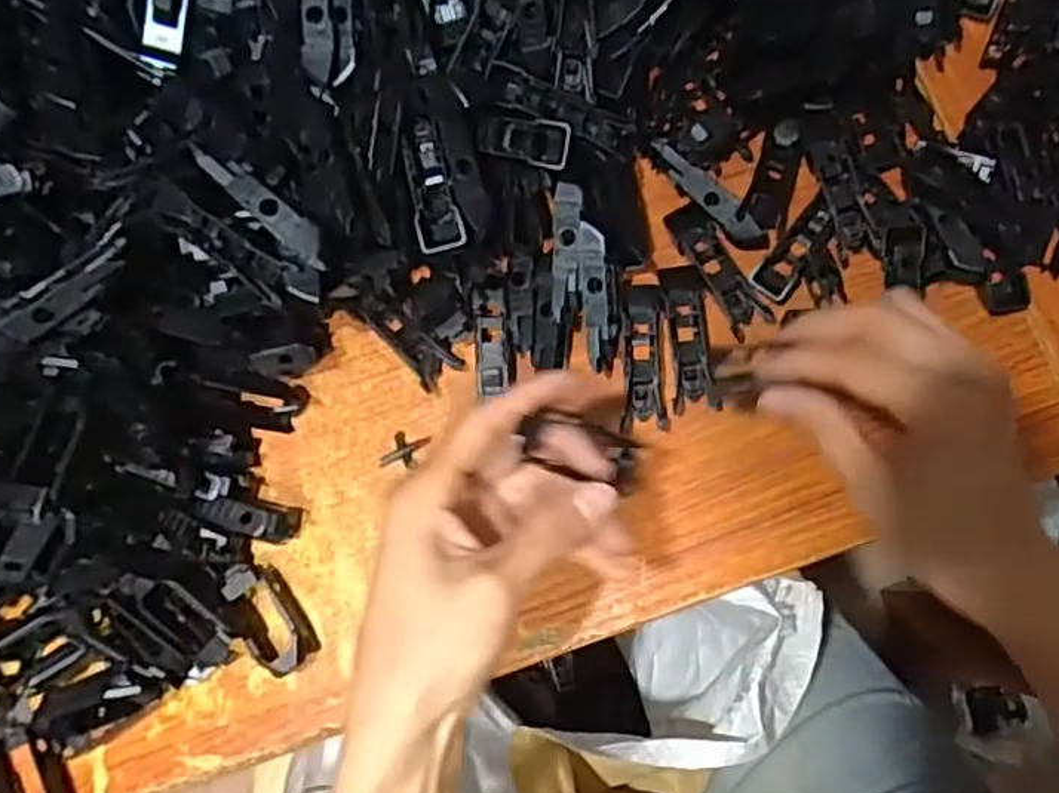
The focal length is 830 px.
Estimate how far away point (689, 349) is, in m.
0.38
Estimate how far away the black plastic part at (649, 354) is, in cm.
38.6
